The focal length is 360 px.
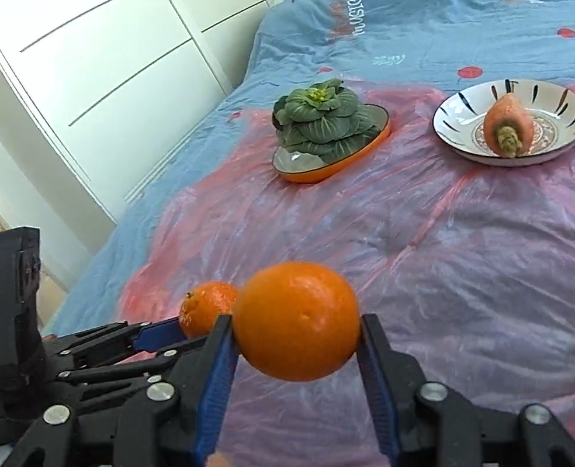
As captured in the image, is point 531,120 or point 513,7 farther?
point 513,7

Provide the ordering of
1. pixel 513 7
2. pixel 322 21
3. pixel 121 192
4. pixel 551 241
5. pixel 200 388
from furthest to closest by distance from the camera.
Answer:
1. pixel 121 192
2. pixel 322 21
3. pixel 513 7
4. pixel 551 241
5. pixel 200 388

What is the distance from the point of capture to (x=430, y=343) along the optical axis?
22.5 cm

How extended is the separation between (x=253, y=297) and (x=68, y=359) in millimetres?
159

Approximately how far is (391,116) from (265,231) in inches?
8.86

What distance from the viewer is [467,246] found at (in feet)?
0.847

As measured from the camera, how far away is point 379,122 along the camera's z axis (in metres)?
0.443

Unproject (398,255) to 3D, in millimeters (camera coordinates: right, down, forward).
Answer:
(93, 19, 292)

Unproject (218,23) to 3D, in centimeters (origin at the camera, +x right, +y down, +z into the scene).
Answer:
(-30.8, -91.6, 136.7)

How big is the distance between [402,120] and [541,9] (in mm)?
575

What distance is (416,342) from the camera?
0.755ft

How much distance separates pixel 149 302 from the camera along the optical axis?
1.297ft

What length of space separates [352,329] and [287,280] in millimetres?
24

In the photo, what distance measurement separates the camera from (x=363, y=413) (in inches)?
8.39

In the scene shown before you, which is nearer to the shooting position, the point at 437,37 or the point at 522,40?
the point at 522,40

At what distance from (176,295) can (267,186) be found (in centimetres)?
18.9

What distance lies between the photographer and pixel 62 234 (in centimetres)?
139.2

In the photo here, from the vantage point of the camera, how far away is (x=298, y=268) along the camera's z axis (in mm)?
106

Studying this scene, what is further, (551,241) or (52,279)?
(52,279)

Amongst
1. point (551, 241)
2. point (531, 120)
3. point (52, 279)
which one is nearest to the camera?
point (551, 241)

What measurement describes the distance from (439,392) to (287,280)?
5.1cm

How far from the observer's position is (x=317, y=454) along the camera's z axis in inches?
8.13

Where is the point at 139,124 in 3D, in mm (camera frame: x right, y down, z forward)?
(-500, -366, 1103)
